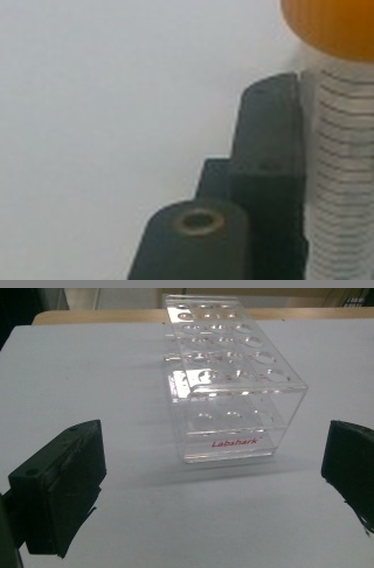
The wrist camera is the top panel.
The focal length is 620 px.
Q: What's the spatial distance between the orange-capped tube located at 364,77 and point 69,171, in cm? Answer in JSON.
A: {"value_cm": 20.9}
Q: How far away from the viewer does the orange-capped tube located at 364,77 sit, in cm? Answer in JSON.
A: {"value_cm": 7.4}
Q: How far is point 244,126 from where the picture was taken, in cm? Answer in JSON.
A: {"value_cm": 8.8}
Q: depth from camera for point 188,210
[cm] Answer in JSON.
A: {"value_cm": 7.6}
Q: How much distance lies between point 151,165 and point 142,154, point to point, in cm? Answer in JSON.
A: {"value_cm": 0.8}
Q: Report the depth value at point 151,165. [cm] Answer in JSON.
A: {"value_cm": 26.7}
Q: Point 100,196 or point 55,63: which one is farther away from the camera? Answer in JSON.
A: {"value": "point 55,63"}
